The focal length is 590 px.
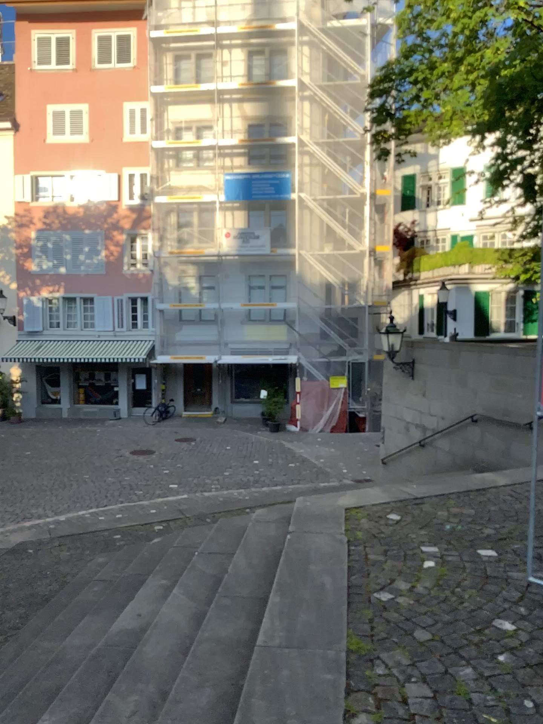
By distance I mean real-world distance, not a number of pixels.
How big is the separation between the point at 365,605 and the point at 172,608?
46.6 inches

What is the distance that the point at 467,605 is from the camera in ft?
8.96

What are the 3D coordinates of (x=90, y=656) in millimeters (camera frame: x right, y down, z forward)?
(-950, 1596, 3121)

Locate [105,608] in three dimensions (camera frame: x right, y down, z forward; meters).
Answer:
(-1.08, 1.66, 3.86)

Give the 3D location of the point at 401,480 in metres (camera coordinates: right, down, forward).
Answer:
(1.08, 1.04, 4.86)

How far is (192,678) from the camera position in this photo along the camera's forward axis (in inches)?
92.8

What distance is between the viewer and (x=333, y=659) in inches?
87.4

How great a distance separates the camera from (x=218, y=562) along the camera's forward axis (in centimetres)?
376

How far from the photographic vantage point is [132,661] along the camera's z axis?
276 centimetres

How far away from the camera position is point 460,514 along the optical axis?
3.95 meters

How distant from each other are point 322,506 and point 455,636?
1819mm

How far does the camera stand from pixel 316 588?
2828mm

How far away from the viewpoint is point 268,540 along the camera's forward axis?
388 cm

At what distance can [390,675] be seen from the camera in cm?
218
